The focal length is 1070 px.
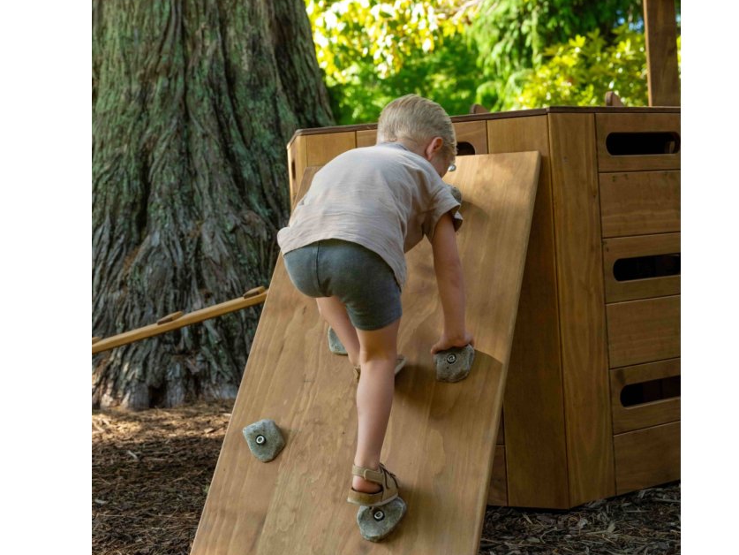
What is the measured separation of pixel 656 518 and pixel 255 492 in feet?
4.69

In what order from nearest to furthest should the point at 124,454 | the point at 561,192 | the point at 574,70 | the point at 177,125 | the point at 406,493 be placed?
the point at 406,493
the point at 561,192
the point at 124,454
the point at 177,125
the point at 574,70

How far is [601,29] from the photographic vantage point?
54.8 feet

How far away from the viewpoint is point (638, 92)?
12399 millimetres

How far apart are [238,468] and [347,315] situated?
622 millimetres

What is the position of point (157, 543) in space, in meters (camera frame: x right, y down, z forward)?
(-0.73, 0.92, 3.80)

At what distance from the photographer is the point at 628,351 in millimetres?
4013

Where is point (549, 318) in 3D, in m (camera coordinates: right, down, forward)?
(0.63, 0.14, 3.76)

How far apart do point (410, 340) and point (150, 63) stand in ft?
11.3

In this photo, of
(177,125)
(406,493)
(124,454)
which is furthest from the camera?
(177,125)

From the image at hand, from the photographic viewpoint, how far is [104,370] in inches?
239

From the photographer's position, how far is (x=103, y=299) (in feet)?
20.0

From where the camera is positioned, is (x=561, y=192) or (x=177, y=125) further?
(x=177, y=125)

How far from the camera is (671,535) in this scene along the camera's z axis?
3587 mm

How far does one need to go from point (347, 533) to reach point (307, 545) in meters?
0.12

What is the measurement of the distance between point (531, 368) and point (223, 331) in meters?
2.72

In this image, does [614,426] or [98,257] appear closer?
[614,426]

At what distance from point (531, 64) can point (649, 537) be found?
1421 centimetres

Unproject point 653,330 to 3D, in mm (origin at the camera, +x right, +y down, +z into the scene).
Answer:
(1089, 201, 4116)

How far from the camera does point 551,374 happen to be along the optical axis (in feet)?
12.4

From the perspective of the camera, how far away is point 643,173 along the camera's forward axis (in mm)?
4053

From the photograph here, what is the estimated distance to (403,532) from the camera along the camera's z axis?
10.2 ft

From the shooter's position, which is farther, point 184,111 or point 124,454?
point 184,111
